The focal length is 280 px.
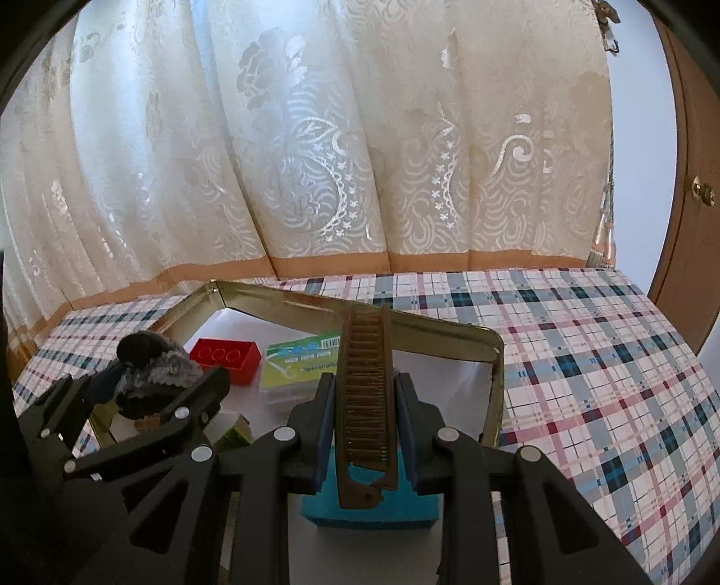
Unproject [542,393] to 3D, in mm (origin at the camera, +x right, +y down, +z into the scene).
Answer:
(141, 66, 178)

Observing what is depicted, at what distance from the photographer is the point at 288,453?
70 mm

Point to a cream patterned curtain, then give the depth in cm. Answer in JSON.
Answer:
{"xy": [314, 157], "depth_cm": 24.7}

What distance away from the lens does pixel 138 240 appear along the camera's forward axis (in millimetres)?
312

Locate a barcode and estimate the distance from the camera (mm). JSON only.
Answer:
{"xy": [330, 342], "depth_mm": 201}

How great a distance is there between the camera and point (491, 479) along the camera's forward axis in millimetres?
61

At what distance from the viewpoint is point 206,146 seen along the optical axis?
229 millimetres

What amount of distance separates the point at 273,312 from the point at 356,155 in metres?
0.177

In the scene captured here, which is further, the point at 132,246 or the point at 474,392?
the point at 132,246

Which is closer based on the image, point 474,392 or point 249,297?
point 474,392

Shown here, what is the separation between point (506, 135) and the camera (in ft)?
0.708

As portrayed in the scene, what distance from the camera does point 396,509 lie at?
0.329ft

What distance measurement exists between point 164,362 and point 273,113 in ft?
0.814

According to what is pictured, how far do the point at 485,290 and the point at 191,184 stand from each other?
37.3 cm

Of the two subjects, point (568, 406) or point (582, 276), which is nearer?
point (568, 406)

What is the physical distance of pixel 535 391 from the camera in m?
0.180

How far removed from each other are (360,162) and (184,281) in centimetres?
32.5

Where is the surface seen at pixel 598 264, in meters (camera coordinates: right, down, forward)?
(0.376, -0.073, 0.318)

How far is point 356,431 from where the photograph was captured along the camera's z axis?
0.321 feet
